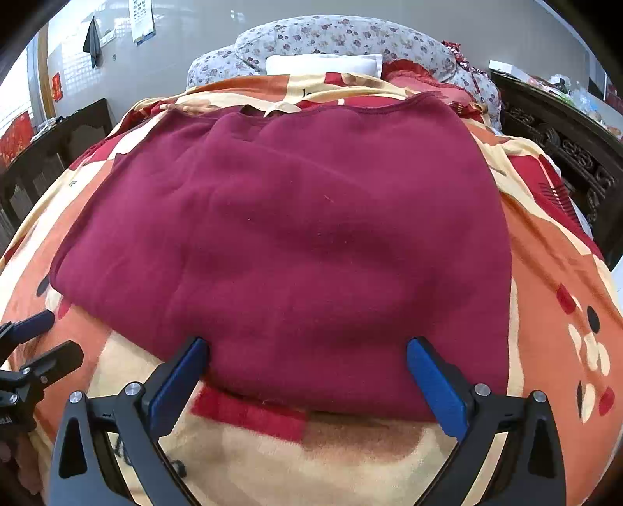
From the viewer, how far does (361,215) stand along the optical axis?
0.12 m

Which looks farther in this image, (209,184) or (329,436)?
(209,184)

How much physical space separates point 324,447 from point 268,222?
0.373 ft

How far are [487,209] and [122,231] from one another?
0.26m

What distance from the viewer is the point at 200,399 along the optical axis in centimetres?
9.4

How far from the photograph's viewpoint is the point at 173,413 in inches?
2.51

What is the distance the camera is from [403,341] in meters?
0.10

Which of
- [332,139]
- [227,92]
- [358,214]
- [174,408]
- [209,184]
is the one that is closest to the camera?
[174,408]

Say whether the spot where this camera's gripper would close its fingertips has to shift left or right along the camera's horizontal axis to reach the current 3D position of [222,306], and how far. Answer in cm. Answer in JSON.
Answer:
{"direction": "left", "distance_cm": 4.1}

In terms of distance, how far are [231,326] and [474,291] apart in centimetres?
12.0

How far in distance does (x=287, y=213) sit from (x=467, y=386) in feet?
0.37

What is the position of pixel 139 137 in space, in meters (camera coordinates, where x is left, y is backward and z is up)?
(0.265, -0.267, 0.207)

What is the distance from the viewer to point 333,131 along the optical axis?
0.17 meters

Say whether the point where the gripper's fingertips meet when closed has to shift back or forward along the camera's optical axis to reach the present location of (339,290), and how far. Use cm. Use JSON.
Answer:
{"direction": "back", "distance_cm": 2.5}

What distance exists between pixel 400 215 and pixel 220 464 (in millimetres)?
152

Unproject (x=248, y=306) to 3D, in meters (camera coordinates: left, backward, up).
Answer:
(0.027, -0.106, -0.017)

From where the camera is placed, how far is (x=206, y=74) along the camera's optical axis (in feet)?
2.15

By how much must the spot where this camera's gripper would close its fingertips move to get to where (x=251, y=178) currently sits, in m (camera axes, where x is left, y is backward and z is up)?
(0.035, -0.008, 0.092)

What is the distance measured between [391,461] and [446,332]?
6.5 cm

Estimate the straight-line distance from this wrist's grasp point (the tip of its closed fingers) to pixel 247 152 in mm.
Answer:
126

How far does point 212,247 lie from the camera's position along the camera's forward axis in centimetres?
12.2

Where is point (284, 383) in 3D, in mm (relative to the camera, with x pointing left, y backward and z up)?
(9, -90, -47)

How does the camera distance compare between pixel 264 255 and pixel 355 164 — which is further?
pixel 355 164

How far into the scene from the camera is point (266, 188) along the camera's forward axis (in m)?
0.13

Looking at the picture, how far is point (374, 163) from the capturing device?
0.479ft

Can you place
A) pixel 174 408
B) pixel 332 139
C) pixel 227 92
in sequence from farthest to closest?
1. pixel 227 92
2. pixel 332 139
3. pixel 174 408

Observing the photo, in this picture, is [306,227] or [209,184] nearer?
[306,227]
